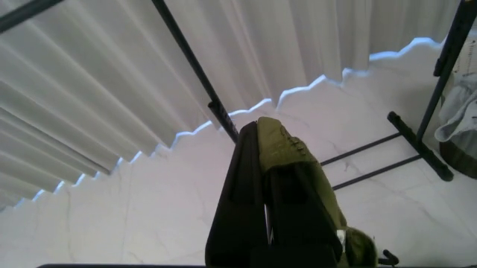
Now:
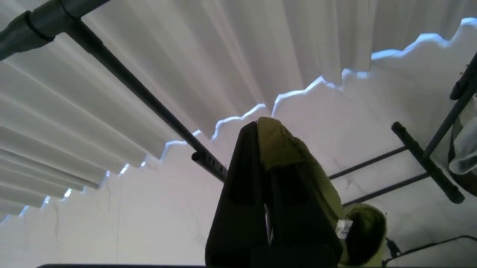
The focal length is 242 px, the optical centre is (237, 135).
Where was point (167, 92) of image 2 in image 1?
[183, 79]
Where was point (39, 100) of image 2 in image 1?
[71, 78]
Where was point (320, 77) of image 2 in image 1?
[323, 75]
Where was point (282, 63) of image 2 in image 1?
[288, 59]
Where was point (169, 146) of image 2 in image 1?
[179, 136]
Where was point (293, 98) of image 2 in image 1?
[297, 94]
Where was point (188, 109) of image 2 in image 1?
[201, 98]
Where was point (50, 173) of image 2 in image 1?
[68, 154]
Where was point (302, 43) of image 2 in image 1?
[305, 40]
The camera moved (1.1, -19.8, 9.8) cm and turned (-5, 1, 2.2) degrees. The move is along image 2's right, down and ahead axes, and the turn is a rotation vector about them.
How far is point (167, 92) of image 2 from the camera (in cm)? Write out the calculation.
Match in image 1: (183, 79)
Lens distortion: small
Without the rotation = (183, 79) rotated by (5, -1, -2.2) degrees = (175, 58)
Disparity in y = 58 − 92 = -34 px
Pixels from centre = 58 − 135 = -77 px
Depth = (focal length × move down − pixels from centre × move ahead) / disparity = (242 × (-19.8) − (-77) × 9.8) / (-34) = (-4791.6 − (-754.6)) / (-34) = -4037 / (-34) = 118.7 cm
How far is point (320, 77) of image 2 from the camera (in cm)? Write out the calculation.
Match in image 1: (323, 75)
Lens distortion: small
Without the rotation = (323, 75) rotated by (5, -1, -2.2) degrees = (318, 49)
Disparity in y = 49 − 77 = -28 px
Pixels from centre = 49 − 135 = -86 px
Depth = (focal length × move down − pixels from centre × move ahead) / disparity = (242 × (-19.8) − (-86) × 9.8) / (-28) = (-4791.6 − (-842.8)) / (-28) = -3948.8 / (-28) = 141.0 cm
